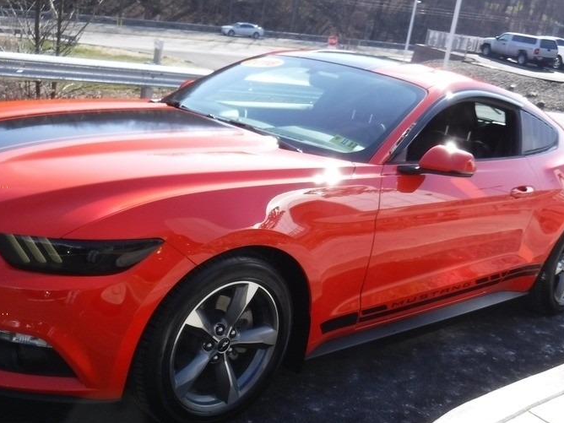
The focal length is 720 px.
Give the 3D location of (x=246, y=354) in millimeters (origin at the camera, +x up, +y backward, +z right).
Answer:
(-634, -3197, -160)

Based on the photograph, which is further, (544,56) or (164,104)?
(544,56)

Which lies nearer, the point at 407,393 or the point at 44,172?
the point at 44,172

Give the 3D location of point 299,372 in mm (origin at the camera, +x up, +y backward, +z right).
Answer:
(-782, -3496, 83)

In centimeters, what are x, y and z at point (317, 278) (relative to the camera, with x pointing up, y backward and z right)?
(-30, -322, 16)

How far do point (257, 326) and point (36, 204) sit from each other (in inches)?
43.7

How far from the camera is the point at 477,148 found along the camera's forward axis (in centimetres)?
439

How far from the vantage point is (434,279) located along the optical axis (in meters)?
3.89

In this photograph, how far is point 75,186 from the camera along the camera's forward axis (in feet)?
8.66

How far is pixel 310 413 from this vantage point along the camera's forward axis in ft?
10.9

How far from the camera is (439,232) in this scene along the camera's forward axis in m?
3.79

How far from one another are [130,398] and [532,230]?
2707 mm

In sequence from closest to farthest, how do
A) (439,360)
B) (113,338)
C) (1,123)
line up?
1. (113,338)
2. (1,123)
3. (439,360)

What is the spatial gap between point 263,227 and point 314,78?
167 centimetres

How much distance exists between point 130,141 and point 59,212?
2.62 feet

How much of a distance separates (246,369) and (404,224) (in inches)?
42.3

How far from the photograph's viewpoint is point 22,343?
2.53 meters

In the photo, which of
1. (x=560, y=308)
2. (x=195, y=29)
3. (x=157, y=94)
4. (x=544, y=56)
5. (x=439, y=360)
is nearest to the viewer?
(x=439, y=360)

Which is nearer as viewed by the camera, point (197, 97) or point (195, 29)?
point (197, 97)

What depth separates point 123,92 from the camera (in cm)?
1790

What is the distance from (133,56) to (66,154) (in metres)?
30.3

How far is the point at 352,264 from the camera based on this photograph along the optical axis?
11.0 feet

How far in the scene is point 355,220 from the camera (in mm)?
3329
